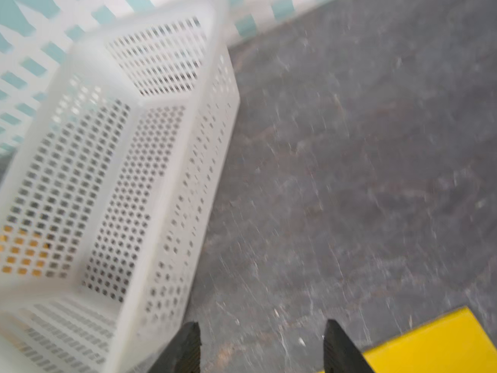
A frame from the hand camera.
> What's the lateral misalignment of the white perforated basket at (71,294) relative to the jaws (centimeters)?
Roughly 24.3 cm to the left for the white perforated basket at (71,294).
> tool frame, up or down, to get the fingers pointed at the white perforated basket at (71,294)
For pointing at the white perforated basket at (71,294), the required vertical shift in the gripper's frame is down.
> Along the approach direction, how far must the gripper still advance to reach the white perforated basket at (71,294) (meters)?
About 0.182 m, forward only.
